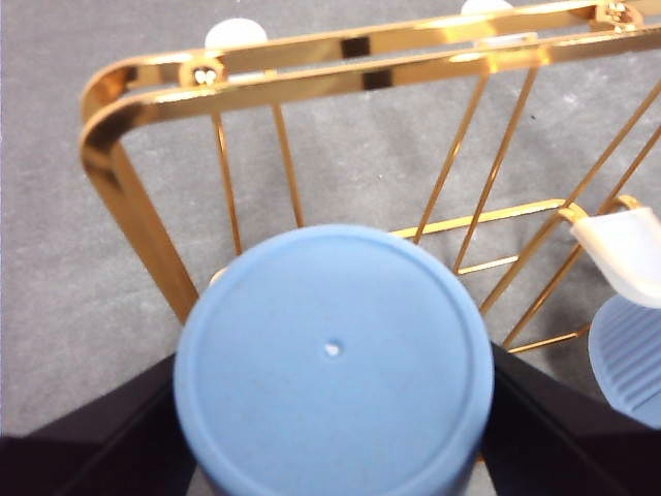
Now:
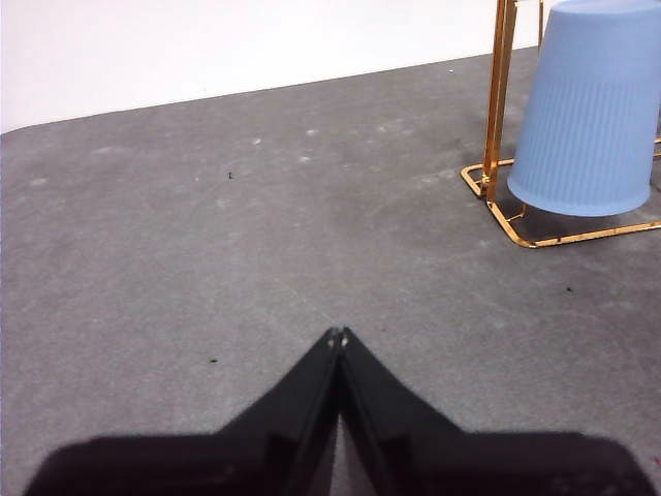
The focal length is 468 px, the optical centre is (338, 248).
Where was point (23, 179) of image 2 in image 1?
out of view
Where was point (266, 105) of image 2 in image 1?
out of view
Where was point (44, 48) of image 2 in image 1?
out of view
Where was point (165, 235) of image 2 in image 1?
out of view
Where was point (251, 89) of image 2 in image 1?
out of view
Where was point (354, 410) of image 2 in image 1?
on the gripper
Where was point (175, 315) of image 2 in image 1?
out of view
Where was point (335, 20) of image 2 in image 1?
out of view
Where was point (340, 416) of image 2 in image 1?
on the gripper
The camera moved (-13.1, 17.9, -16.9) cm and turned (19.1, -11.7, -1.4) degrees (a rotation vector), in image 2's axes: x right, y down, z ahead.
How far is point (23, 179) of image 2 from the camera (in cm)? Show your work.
In image 1: out of view, so can't triangulate
Estimated depth ~ 52.3 cm
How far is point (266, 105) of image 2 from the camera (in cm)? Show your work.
In image 1: out of view, so can't triangulate
Estimated depth ~ 63.4 cm
